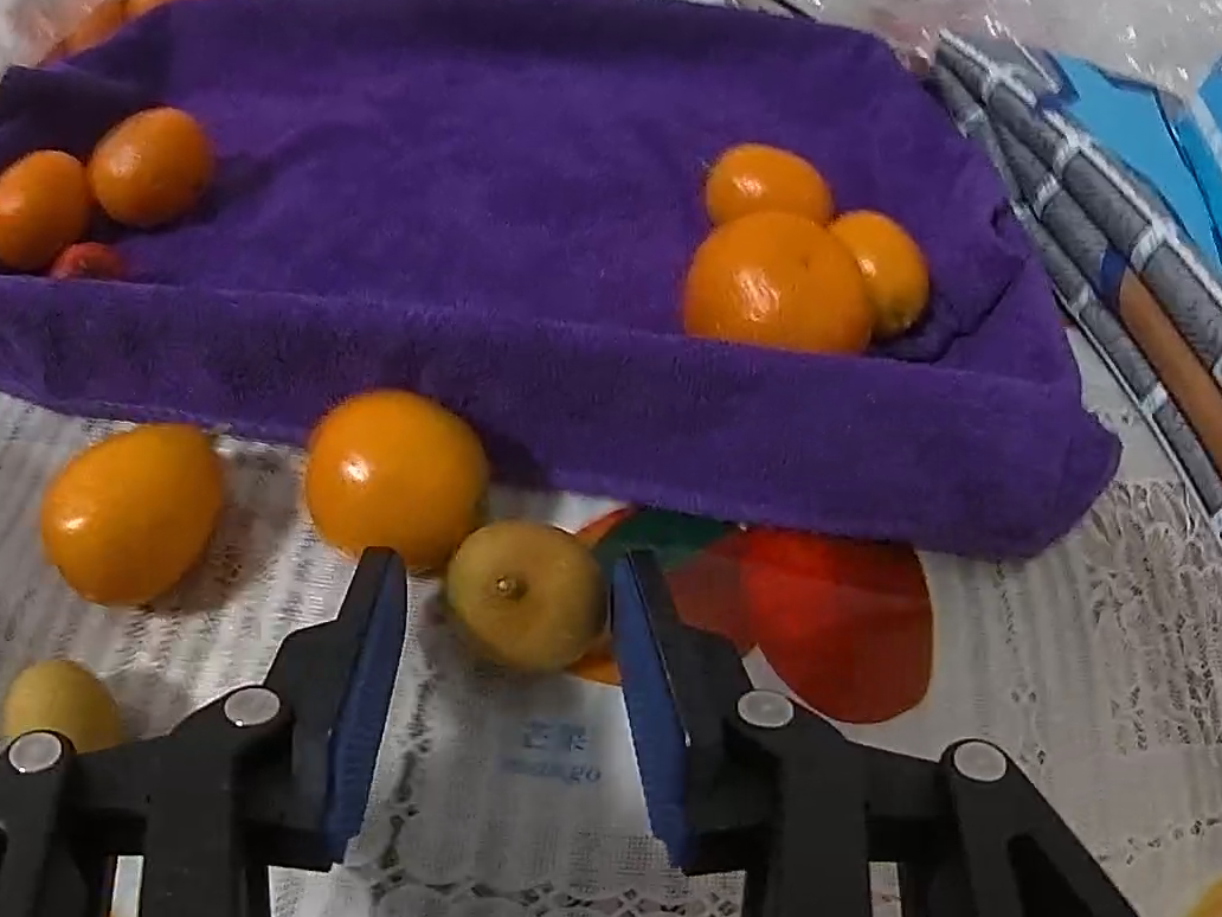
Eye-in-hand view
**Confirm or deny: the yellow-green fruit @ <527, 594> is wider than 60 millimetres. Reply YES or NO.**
NO

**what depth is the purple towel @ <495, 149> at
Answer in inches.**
approx. 9.3 inches

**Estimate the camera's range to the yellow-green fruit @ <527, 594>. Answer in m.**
approx. 0.109 metres

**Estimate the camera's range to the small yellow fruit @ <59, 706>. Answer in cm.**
approx. 10.0 centimetres

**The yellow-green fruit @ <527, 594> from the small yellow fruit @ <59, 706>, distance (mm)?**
approx. 84 millimetres

